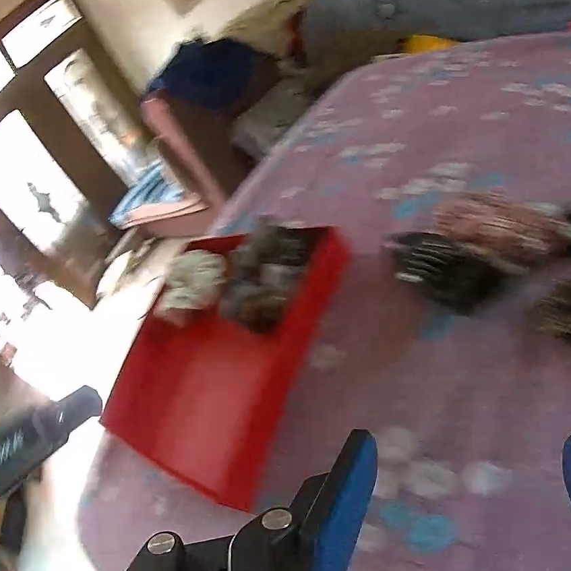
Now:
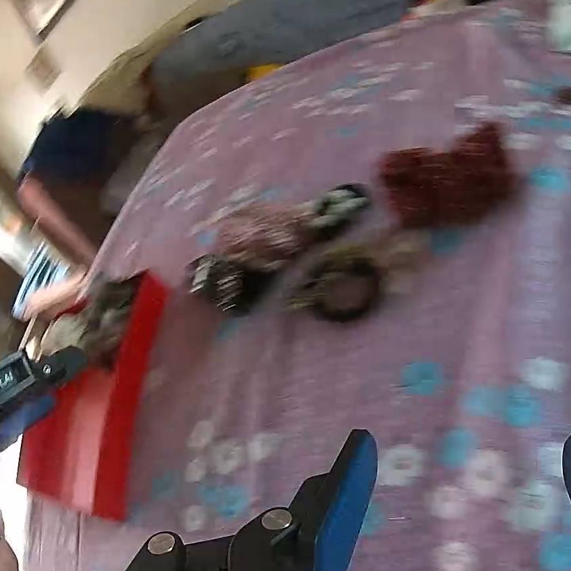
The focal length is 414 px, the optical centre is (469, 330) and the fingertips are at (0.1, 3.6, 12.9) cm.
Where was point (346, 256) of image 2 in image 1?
out of view
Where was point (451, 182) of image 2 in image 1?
out of view
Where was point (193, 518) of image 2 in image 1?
[365, 538]
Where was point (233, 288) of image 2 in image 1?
[467, 284]
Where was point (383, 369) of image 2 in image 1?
out of view
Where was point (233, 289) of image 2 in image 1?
[466, 285]
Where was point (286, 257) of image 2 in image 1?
[525, 264]
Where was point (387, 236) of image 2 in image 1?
out of view
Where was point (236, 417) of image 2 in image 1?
[450, 435]
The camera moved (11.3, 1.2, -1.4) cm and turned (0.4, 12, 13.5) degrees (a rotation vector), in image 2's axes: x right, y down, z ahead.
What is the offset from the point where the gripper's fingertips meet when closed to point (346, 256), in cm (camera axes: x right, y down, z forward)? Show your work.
In image 1: out of view, so can't triangulate
Depth ≈ 27.8 cm
Right of the camera ≈ -8.6 cm
Down from the camera ≈ -5.2 cm
Offset = (right, down, depth) − fingertips = (-8.6, -5.2, 27.8) − (0.1, 3.6, 12.9) = (-8.7, -8.8, 14.9) cm
Between the fingers? no
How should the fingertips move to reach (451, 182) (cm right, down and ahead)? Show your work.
In image 1: out of view, so can't triangulate
Depth ≈ 24.7 cm
Right of the camera ≈ -1.2 cm
Down from the camera ≈ -9.2 cm
Offset = (right, down, depth) − fingertips = (-1.2, -9.2, 24.7) − (0.1, 3.6, 12.9) = (-1.3, -12.8, 11.8) cm
Between the fingers? no
